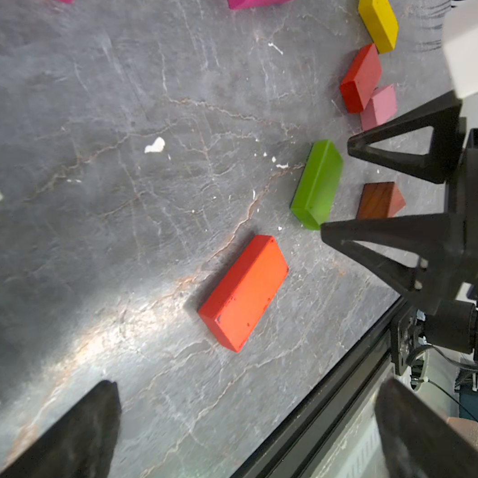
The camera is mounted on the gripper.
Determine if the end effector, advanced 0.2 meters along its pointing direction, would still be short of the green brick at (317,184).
No

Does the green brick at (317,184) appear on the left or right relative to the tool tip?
right

